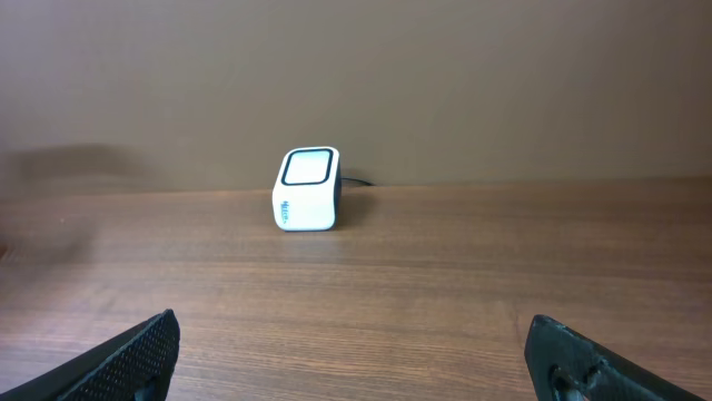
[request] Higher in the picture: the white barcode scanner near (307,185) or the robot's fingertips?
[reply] The white barcode scanner near (307,185).
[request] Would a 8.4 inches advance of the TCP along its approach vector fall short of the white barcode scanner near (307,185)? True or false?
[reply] True.
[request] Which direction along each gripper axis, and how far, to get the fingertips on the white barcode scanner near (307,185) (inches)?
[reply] 2.6 inches left, 4.9 inches down and 15.8 inches forward.
